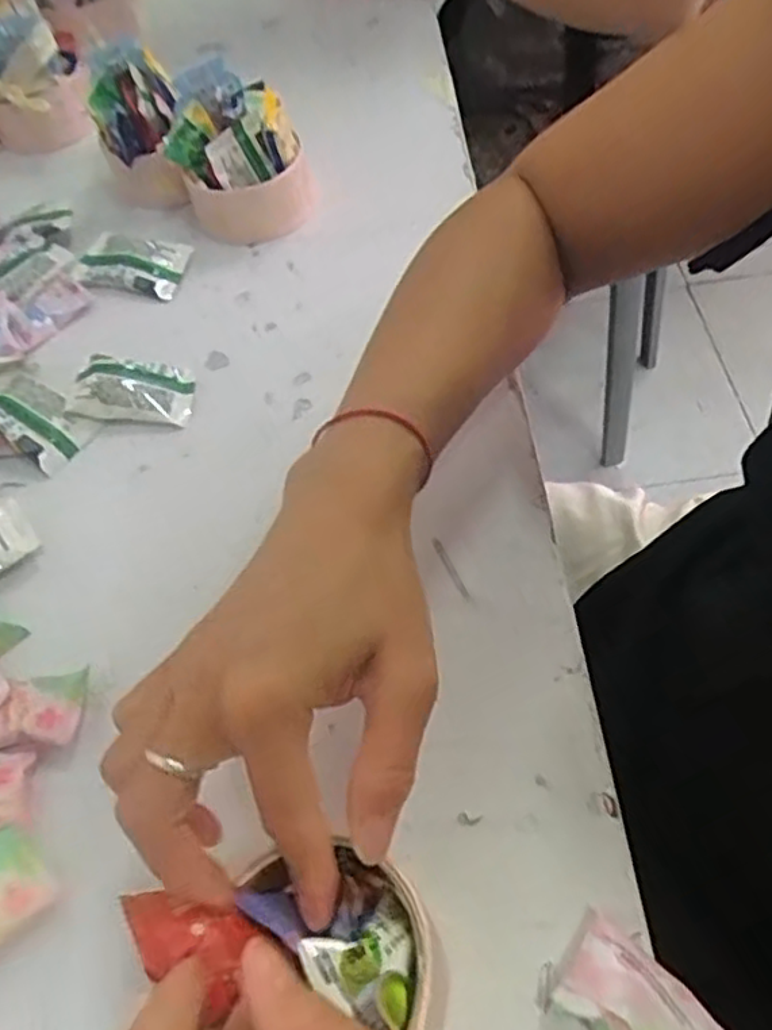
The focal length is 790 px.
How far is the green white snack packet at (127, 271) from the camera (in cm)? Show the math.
Opposite edges: (81, 254), (184, 275)
True size ≈ 7.0 cm
Size in pixels = √((184 - 81)² + (275 - 254)²) = 105 px
Depth = focal length · true size / size in pixels = 790 · 7.0 / 105 = 52.7 cm
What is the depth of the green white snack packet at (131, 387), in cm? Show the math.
Opposite edges: (74, 382), (194, 401)
True size ≈ 7.0 cm
Size in pixels = √((194 - 74)² + (401 - 382)²) = 121 px
Depth = focal length · true size / size in pixels = 790 · 7.0 / 121 = 45.7 cm
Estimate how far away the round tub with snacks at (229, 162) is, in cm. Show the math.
Opposite edges: (192, 65), (277, 238)
True size ≈ 12.6 cm
Size in pixels = √((277 - 192)² + (238 - 65)²) = 193 px
Depth = focal length · true size / size in pixels = 790 · 12.6 / 193 = 51.6 cm
